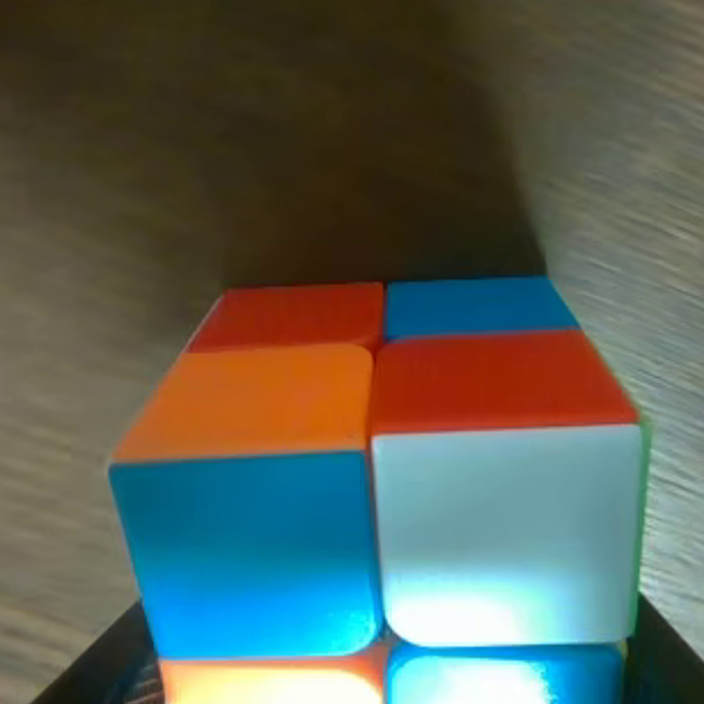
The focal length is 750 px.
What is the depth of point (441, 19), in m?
0.10
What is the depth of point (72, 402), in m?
0.12
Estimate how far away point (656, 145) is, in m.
0.10
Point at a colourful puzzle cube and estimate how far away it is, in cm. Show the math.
Location: (377, 468)
Endpoints: (124, 526), (640, 526)
Apparent span = 640 - 124 = 516 px
Actual span ~ 4.8 cm
Depth = focal length * actual span / apparent span = 750 * 4.8 / 516 = 7.0 cm
